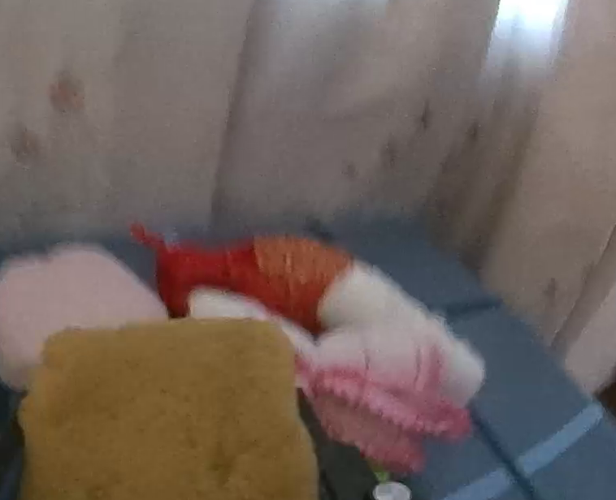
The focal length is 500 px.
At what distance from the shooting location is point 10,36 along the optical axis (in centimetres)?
18.1

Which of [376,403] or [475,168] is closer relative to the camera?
[376,403]

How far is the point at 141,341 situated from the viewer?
98 mm

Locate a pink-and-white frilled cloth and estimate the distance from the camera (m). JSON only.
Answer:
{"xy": [382, 377], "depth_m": 0.167}

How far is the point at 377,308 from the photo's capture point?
0.20 metres

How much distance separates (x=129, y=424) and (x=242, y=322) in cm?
3.3

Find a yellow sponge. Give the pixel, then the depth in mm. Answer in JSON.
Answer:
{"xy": [171, 450], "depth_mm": 81}

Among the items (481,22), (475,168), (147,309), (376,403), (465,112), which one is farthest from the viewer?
(475,168)

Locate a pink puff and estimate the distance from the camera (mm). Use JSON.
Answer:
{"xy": [65, 296], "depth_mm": 169}

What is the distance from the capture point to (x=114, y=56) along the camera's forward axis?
0.21 meters

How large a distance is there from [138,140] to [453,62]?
0.712 feet

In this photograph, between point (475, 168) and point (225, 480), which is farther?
point (475, 168)

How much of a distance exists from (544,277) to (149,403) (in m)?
0.31

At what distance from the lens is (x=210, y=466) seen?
0.08 metres

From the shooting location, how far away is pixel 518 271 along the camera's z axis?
0.33 meters

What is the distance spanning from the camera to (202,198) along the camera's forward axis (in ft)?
0.96

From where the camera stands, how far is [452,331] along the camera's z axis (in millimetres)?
284

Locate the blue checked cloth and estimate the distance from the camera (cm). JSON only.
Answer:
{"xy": [544, 434], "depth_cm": 23.3}

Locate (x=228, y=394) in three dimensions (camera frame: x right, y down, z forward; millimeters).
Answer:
(-14, 27, 92)

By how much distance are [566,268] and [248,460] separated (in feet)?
0.99

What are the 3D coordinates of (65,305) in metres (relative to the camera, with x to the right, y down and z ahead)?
(-0.088, 0.020, 0.166)
